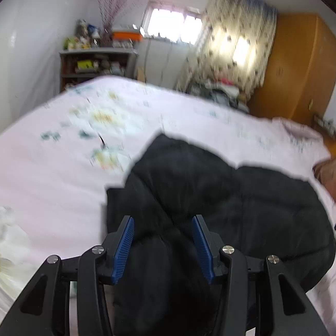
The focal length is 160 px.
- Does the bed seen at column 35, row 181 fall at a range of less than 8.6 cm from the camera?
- no
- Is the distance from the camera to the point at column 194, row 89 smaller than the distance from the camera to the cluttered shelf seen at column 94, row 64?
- no
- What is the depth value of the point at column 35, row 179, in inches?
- about 6.7 in
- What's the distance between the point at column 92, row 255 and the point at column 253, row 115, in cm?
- about 198.5 cm
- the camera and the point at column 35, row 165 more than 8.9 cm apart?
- yes
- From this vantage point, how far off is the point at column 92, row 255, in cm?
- about 6.5 cm
